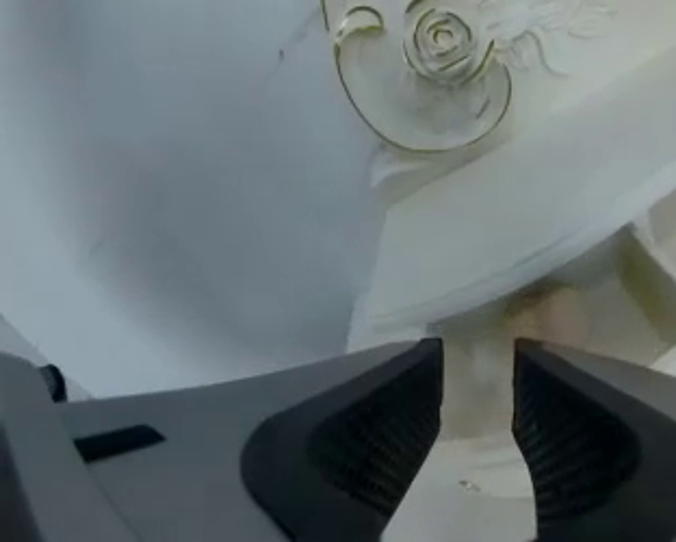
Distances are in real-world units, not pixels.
how far away is pixel (319, 178) from pixel (280, 50)
No need to be exact. 12 cm
Measure how far pixel (334, 189) and pixel (414, 215) are from each other. No need to be exact. 11 cm
Pixel (603, 89) and pixel (326, 35): distance? No need to be exact. 23 cm
Camera distance of pixel (380, 321)? No need to be exact. 21 cm
whats closer to the camera pixel (603, 89) or pixel (326, 35) pixel (603, 89)
Which is closest to the camera between pixel (334, 189) and pixel (280, 50)? pixel (280, 50)
camera to pixel (319, 178) distance pls
No need to be exact. 32 cm
